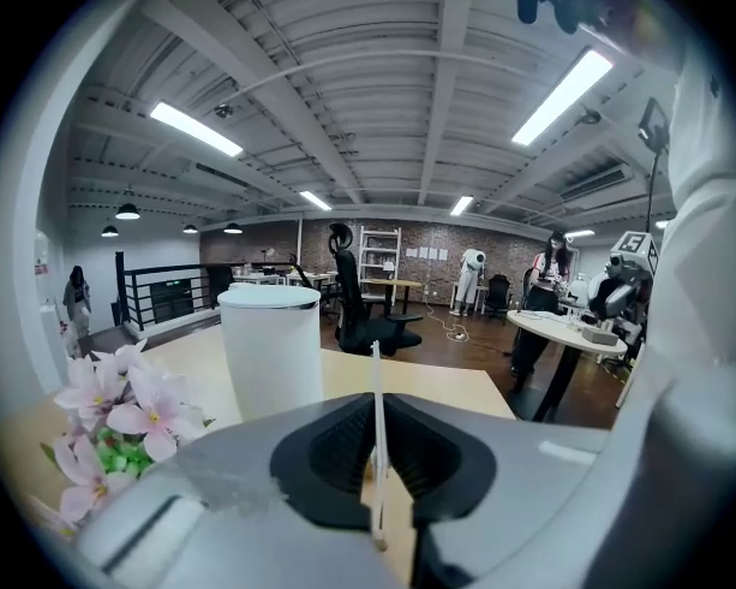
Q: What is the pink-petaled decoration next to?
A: A white cylindrical container
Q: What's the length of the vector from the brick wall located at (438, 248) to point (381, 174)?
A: Straight line: 7.4 feet.
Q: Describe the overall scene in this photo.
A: A wide, fisheye view shows a large open workspace with a pale beamed ceiling, bright strip lights and a dark floor. A gripper holding a thin, pale upright object fills the foreground, close to a light wooden table. Farther back there are more tables, office chairs, a few people and some robotic equipment.
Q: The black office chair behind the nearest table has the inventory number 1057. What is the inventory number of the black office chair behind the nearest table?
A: Its inventory number is 1057.
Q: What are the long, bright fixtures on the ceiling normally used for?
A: They are used to light up the room.
